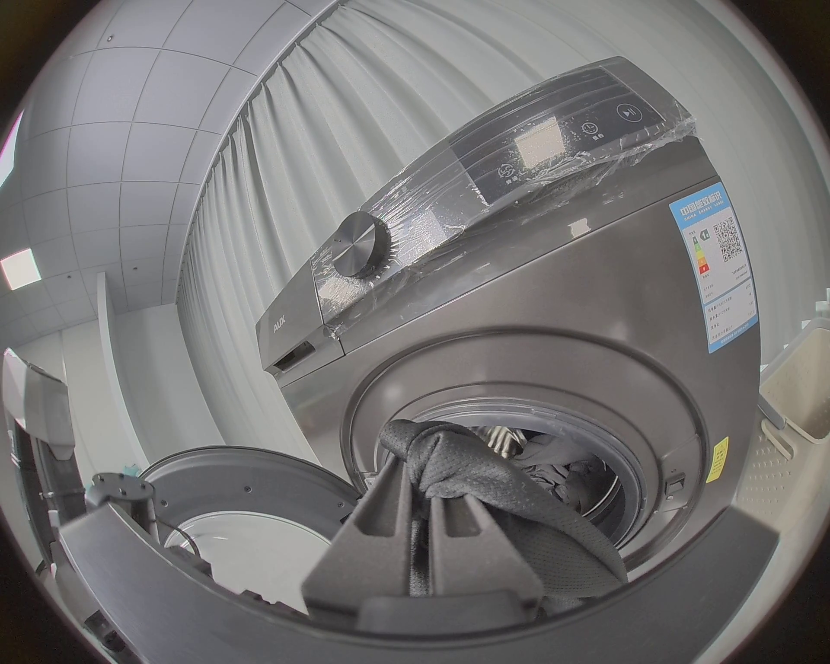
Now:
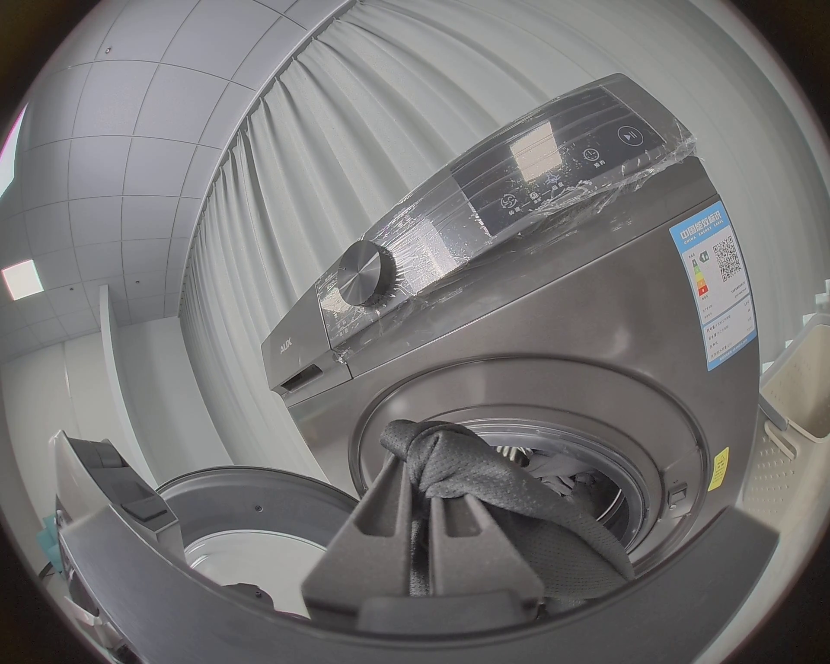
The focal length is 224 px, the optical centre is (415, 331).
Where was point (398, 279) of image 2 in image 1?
[393, 250]
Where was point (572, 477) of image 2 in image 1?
[566, 467]
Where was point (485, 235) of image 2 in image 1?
[482, 204]
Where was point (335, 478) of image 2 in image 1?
[326, 461]
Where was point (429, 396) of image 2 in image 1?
[422, 373]
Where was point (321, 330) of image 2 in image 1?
[314, 305]
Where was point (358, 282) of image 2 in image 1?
[352, 253]
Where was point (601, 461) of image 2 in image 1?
[597, 445]
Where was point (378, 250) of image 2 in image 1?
[373, 222]
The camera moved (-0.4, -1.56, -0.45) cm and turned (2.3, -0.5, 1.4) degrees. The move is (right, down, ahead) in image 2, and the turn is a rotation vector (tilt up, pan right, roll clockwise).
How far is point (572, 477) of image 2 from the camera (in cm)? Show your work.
In image 1: (566, 467)
Lens distortion: too large to triangulate
Depth by eye ~ 28.9 cm
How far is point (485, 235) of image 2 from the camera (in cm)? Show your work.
In image 1: (482, 204)
Lens distortion: too large to triangulate
Depth by eye ~ 14.5 cm
